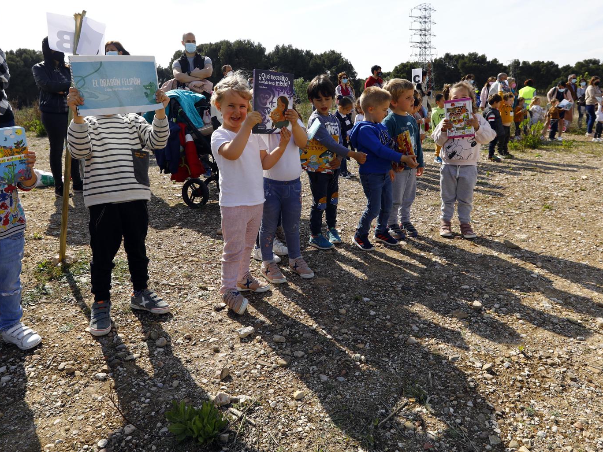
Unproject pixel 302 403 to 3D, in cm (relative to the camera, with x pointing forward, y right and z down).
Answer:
(262, 1, 101)

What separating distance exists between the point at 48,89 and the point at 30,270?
2.81 m

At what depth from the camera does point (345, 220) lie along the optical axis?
6.30 meters

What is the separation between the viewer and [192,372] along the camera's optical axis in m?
2.92

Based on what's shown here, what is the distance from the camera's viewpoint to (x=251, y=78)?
3382 mm

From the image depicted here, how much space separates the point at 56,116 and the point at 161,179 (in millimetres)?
2642

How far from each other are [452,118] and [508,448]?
12.1 ft

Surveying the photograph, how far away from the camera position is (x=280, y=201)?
403 centimetres

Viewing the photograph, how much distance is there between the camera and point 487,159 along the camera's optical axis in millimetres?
10777

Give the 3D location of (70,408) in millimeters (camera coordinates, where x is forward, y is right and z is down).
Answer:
(2613, -1288, 1019)

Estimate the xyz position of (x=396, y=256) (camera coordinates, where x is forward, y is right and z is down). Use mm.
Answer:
(5000, 1042, 330)

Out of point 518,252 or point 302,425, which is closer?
point 302,425

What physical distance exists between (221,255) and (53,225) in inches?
95.8

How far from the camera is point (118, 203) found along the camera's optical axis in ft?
10.6

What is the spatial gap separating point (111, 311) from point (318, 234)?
228 centimetres

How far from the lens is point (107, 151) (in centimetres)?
317

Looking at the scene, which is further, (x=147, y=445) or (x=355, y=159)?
(x=355, y=159)

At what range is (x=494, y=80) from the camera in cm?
1273

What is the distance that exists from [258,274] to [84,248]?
2004 mm

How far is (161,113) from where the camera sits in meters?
3.30

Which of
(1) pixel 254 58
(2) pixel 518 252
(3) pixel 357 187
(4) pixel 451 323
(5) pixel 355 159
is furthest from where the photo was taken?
(1) pixel 254 58

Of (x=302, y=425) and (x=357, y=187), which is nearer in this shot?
(x=302, y=425)

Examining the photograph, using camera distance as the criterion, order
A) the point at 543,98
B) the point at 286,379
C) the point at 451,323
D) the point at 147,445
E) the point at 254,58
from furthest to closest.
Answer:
1. the point at 254,58
2. the point at 543,98
3. the point at 451,323
4. the point at 286,379
5. the point at 147,445
